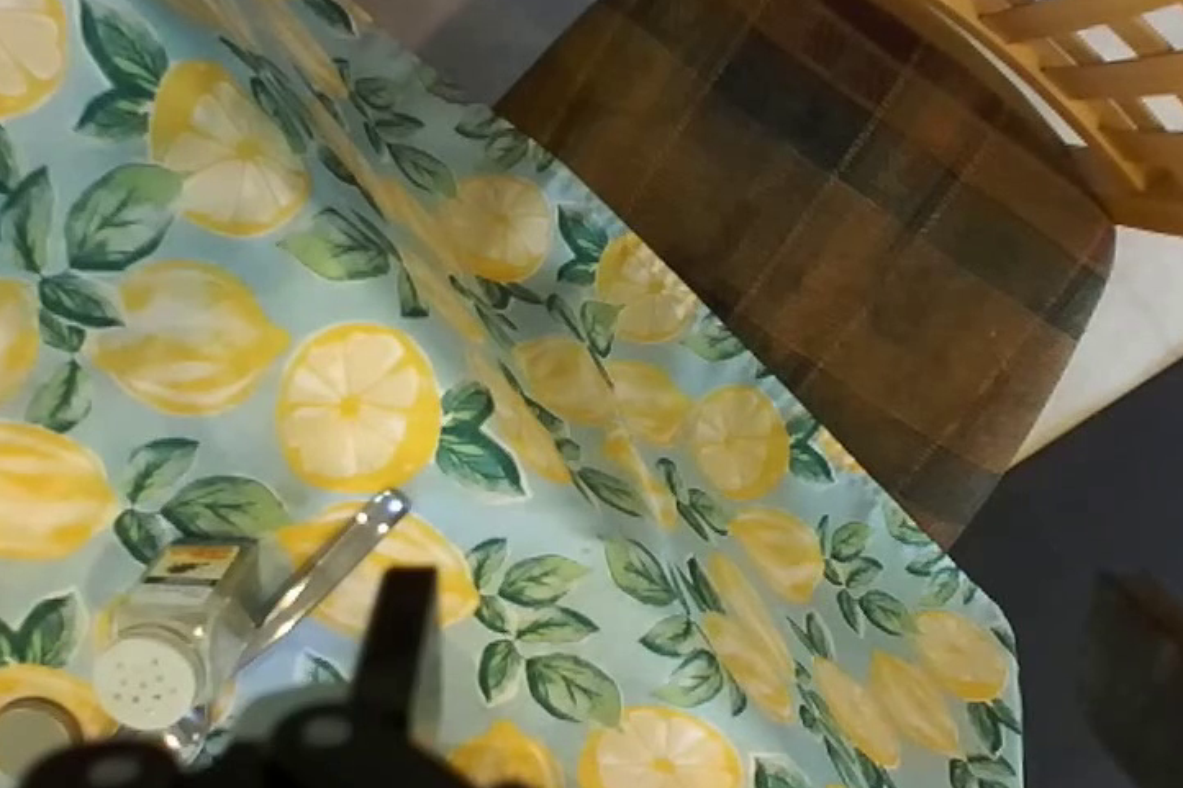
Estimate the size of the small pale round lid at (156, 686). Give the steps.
Physical size ≈ 3.8 cm
Edge pixels: (114, 644), (184, 715)
Apparent size = √((184 - 114)² + (715 - 644)²) = 100 px
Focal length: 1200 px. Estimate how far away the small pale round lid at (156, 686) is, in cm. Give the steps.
Distance = focal length · physical size / apparent size = 1200 · 3.8 / 100 = 45.6 cm
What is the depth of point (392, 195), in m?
0.622
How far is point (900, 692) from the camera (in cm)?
80.7
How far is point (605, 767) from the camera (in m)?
0.589
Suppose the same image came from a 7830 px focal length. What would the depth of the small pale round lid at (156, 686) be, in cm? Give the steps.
Distance = focal length · physical size / apparent size = 7830 · 3.8 / 100 = 297.5 cm
